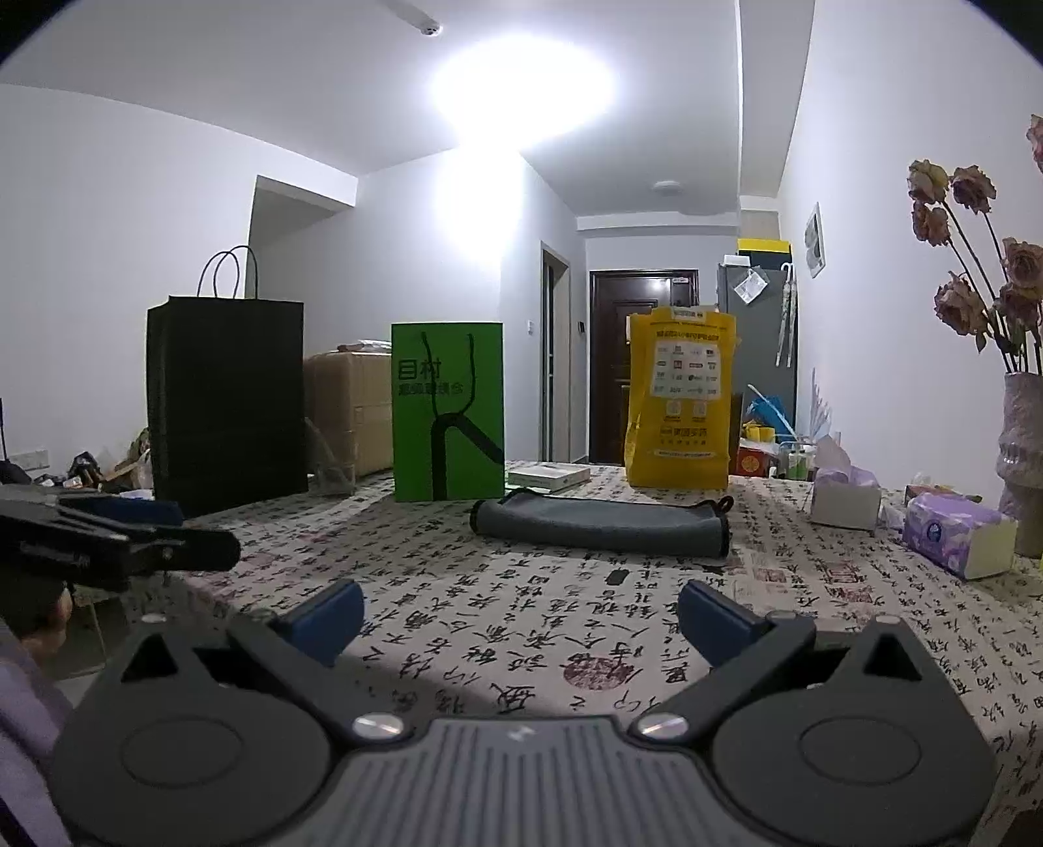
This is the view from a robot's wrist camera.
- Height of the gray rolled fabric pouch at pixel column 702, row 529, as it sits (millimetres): 34
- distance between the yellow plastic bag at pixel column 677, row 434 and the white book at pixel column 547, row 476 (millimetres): 230
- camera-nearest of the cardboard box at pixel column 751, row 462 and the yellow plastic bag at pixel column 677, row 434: yellow plastic bag
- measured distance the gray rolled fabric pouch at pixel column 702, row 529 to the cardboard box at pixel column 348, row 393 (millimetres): 612
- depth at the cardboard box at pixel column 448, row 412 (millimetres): 716
